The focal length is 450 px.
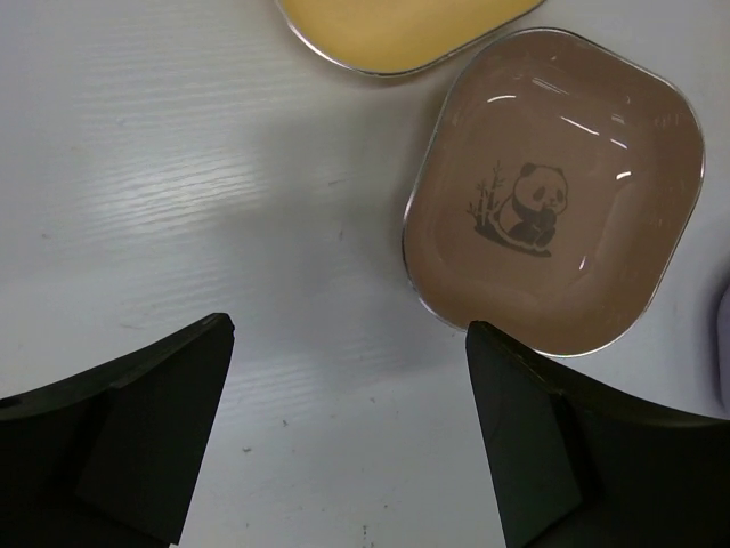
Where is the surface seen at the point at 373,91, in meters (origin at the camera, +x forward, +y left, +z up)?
(0.219, -0.004, 0.091)

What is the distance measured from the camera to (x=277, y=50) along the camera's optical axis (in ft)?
0.680

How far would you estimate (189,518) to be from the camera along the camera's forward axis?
25.2 centimetres

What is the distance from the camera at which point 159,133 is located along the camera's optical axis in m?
0.206

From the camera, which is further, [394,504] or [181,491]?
[394,504]

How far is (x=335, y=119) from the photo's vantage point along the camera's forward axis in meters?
0.219

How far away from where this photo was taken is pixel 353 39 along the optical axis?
0.210 metres

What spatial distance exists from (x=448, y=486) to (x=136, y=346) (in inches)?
7.90

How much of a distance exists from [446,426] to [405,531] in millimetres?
75

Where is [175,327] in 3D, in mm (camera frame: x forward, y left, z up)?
(227, 97, -25)

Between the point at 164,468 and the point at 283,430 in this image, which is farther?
the point at 283,430

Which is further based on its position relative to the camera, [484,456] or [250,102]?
[484,456]

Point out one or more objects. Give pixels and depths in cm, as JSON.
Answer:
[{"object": "brown plate", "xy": [553, 188], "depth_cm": 24.6}]

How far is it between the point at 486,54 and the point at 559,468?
0.181 metres

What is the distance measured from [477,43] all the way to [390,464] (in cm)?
23.6

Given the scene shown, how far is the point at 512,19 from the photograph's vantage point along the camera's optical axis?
21.3 centimetres

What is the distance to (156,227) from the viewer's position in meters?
0.215

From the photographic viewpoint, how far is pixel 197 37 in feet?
0.657
